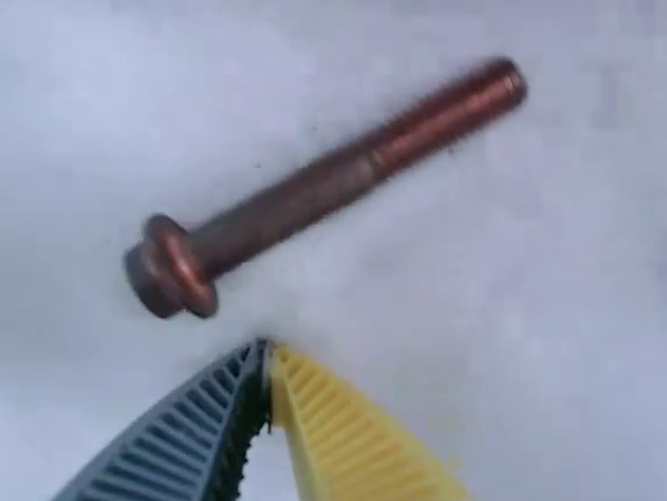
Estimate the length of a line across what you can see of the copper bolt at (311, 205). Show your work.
True size ≈ 8.5 cm
Edge pixels: (133, 288), (488, 124)
Size in the image = √((488 - 133)² + (288 - 124)²) = 391 px
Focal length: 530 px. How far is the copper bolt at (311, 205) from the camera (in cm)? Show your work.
Depth = focal length × true size / size in the image = 530 × 8.5 / 391 = 11.5 cm
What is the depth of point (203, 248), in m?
0.118
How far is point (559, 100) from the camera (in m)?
0.108
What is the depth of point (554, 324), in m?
0.129
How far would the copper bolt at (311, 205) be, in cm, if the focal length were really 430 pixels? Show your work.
Depth = focal length × true size / size in the image = 430 × 8.5 / 391 = 9.3 cm
